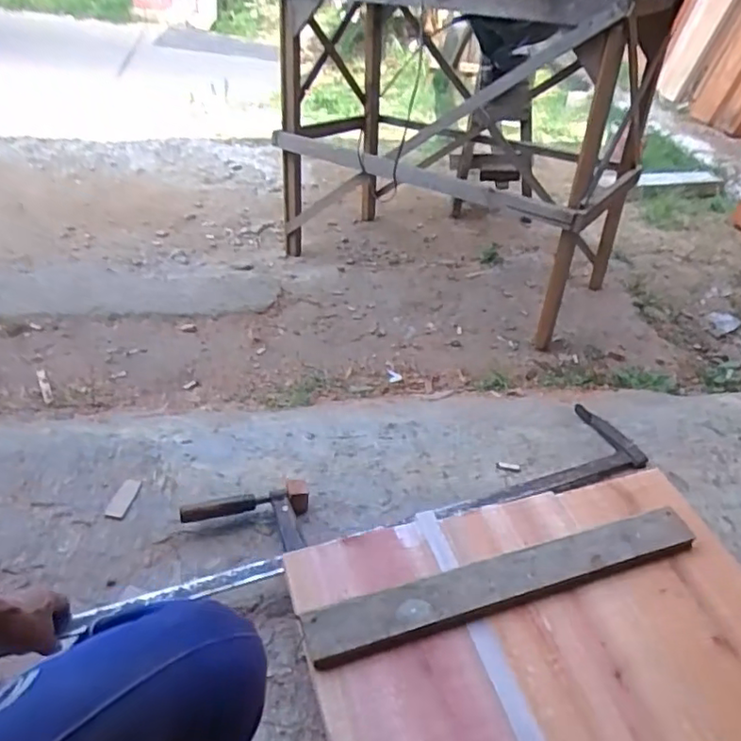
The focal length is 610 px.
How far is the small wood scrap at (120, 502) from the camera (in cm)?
99.2
